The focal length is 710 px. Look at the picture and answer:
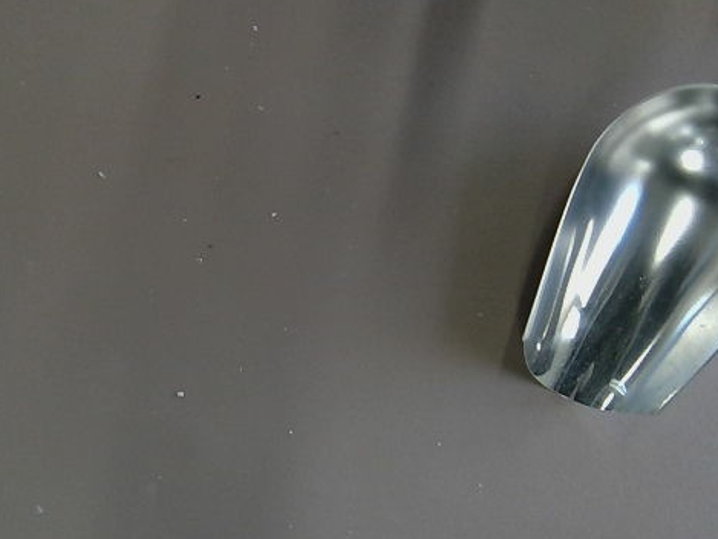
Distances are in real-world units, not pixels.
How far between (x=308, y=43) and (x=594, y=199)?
15.3 cm

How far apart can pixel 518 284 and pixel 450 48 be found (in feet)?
0.390

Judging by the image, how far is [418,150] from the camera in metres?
0.344

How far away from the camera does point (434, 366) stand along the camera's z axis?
1.109ft

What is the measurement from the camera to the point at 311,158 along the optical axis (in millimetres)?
341

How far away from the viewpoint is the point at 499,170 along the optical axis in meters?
0.346

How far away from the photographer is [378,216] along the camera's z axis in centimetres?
34.1

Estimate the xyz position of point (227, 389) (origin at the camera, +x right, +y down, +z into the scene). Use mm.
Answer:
(-62, 57, 332)

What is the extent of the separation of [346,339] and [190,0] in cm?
18.2

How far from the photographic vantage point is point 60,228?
33.3 centimetres

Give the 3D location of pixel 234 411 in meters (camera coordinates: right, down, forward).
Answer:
(-0.059, 0.067, 0.332)

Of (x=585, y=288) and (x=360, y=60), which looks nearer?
(x=585, y=288)

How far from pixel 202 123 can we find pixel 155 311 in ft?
0.308

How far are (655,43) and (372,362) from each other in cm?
20.6

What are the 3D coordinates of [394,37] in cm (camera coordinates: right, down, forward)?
(1.7, -11.3, 34.7)

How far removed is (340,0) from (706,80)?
18.1cm

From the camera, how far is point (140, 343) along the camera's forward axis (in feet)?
1.088

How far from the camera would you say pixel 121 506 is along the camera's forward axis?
326 millimetres

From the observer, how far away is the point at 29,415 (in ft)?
1.072
